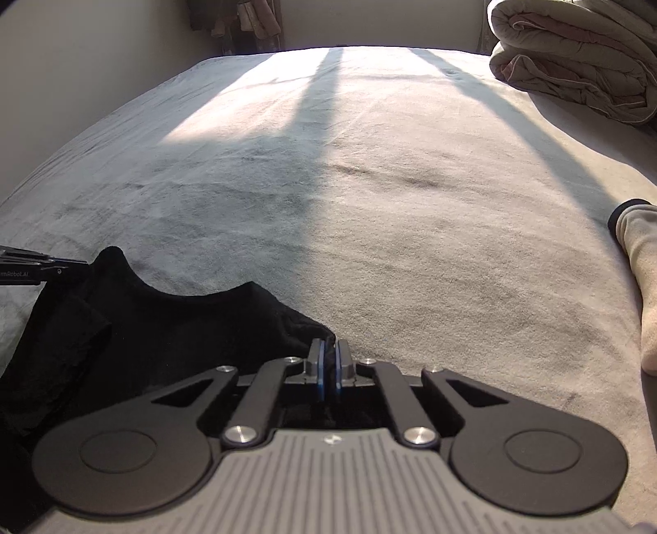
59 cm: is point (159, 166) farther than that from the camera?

No.

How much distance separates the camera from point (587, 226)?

20.4 cm.

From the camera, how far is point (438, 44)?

162.7 cm.

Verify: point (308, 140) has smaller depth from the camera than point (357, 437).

No.

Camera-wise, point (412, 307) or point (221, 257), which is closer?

Point (412, 307).

